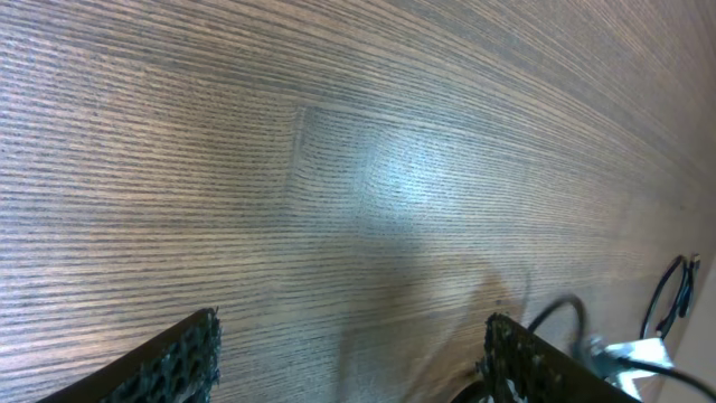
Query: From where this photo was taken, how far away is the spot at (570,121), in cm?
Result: Approx. 25.8 cm.
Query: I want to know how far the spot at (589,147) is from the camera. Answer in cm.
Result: Approx. 28.5 cm.
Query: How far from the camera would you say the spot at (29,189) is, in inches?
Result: Approx. 3.9 in.
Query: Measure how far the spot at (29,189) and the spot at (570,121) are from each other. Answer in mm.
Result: Approx. 294 mm.
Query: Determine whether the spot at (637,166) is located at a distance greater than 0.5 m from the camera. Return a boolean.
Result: False
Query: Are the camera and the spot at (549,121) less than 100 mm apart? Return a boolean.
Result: False
